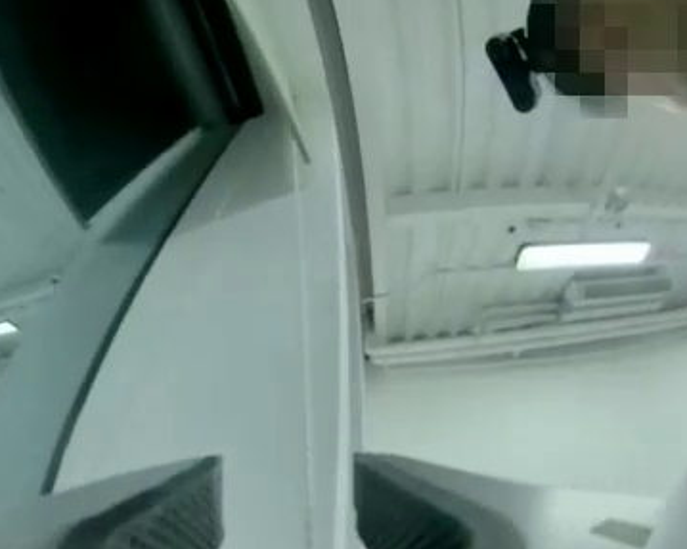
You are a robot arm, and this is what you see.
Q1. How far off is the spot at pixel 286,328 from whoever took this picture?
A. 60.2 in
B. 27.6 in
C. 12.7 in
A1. C

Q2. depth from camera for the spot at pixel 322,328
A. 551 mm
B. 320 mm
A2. B

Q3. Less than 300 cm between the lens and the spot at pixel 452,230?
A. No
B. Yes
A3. B

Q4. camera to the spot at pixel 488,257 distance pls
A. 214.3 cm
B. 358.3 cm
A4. A

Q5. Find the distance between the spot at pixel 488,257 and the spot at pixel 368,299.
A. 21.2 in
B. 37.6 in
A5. B

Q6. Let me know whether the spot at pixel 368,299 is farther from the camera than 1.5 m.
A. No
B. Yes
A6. B

